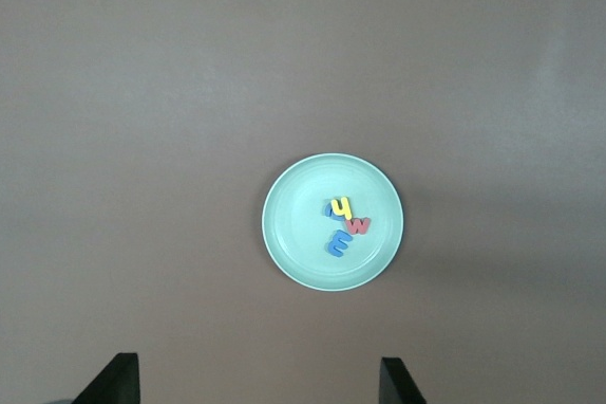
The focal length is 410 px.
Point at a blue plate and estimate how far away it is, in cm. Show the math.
Position in the image: (298, 231)
Endpoints: (262, 222), (402, 222)
Span in the image = 402 - 262 = 140 px
True span ≈ 19.9 cm
Depth = focal length × true span / span in the image = 410 × 19.9 / 140 = 58.3 cm
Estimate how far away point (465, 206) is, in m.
0.587
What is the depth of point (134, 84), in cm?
58.7
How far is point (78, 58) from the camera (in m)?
0.586
